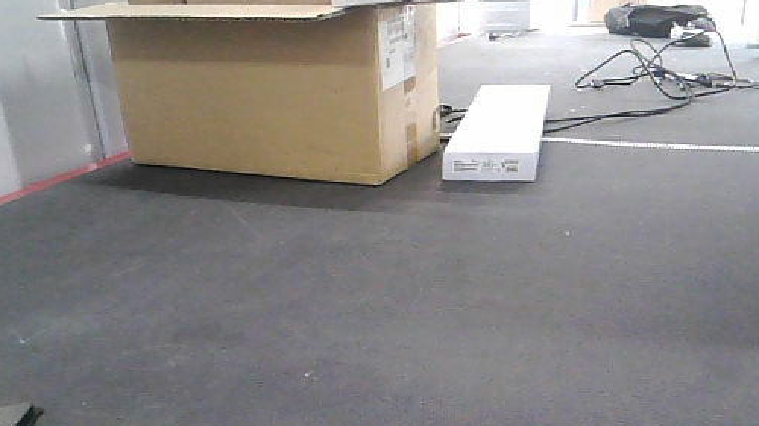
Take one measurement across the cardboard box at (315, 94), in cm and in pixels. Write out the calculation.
Physical size ≈ 50.2 cm
Endpoints: (118, 93), (436, 95)
Size in pixels = √((436 − 118)² + (95 − 93)²) = 318 px
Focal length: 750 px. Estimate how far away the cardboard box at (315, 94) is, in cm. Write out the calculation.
Depth = focal length × physical size ÷ size in pixels = 750 × 50.2 ÷ 318 = 118.4 cm
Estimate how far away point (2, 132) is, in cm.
114.4
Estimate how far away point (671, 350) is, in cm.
63.6
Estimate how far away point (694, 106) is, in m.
1.579
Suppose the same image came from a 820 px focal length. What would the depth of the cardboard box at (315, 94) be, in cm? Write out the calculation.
Depth = focal length × physical size ÷ size in pixels = 820 × 50.2 ÷ 318 = 129.4 cm
